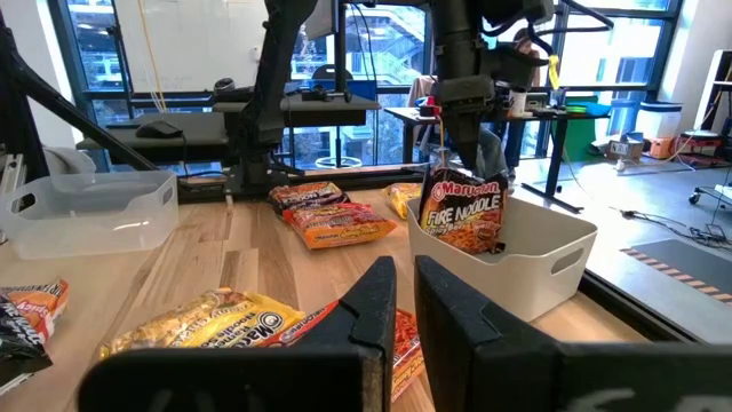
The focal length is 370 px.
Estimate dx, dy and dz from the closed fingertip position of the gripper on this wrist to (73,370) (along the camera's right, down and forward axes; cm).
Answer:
(-26.7, 12.0, 20.6)

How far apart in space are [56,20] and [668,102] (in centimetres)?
626.3

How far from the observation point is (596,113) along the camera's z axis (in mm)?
2811

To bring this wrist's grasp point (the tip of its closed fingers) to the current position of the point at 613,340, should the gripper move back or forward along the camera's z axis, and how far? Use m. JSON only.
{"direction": "forward", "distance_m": 0.246}

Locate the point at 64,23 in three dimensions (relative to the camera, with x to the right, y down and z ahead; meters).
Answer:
(-2.206, -1.315, 2.632)

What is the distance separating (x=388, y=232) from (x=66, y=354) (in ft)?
1.249

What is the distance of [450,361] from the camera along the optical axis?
0.239 feet

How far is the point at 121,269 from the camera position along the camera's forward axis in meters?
0.471

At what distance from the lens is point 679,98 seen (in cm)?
457.6

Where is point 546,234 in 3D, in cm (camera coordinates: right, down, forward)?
(21.6, 3.3, 46.2)

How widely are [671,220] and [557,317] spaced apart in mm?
3336

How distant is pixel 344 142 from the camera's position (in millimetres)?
3570

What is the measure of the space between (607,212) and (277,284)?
335.7cm

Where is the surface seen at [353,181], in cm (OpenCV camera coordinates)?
(-4.1, -5.6, 79.9)

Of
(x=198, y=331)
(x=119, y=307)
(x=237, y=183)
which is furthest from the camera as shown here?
(x=237, y=183)

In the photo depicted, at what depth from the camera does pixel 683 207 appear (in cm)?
315.4

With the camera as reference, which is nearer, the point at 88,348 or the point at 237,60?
the point at 88,348

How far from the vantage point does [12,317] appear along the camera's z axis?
298mm

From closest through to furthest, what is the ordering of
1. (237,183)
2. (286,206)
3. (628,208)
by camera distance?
(286,206), (237,183), (628,208)

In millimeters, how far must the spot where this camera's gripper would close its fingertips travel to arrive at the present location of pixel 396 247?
429

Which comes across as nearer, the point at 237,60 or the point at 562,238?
the point at 562,238

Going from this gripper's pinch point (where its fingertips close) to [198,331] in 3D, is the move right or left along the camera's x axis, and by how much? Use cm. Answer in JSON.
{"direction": "left", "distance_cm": 16.0}

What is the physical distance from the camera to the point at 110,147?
0.632m

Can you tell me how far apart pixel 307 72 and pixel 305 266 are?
316.9cm

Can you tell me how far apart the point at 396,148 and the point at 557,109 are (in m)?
1.327

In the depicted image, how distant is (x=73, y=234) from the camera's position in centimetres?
49.2

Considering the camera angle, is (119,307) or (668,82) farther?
(668,82)
